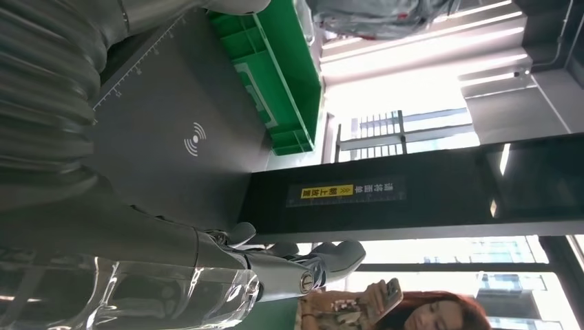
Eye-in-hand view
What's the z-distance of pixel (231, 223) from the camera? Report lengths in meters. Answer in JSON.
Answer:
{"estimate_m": 0.535}
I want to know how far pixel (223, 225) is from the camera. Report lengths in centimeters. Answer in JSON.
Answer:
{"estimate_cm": 51.4}
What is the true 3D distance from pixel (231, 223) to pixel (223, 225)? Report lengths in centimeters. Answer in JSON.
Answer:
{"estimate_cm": 2.3}
